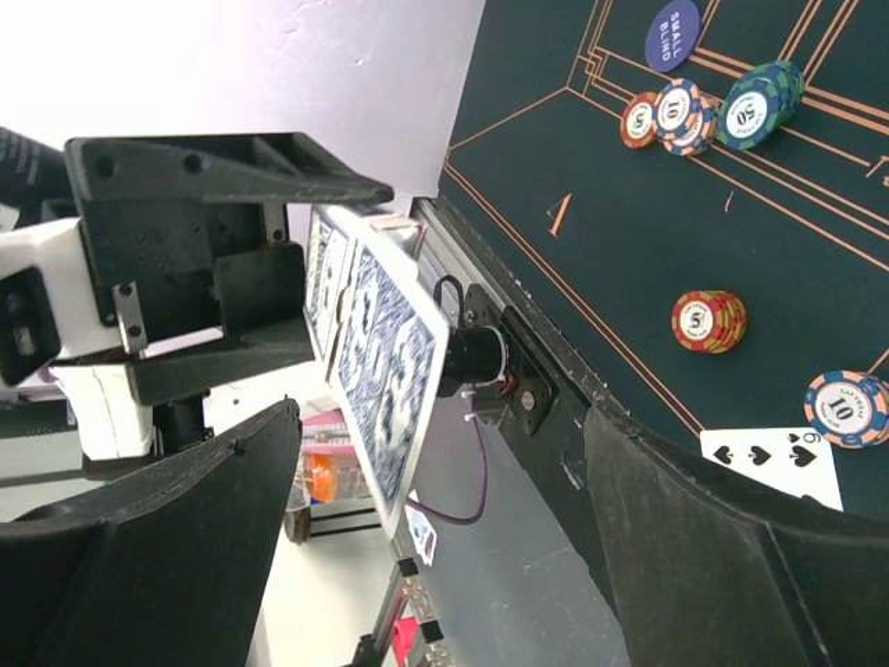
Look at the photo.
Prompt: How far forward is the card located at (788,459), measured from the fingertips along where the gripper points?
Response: 79 mm

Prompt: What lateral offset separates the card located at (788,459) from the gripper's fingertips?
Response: 214 mm to the right

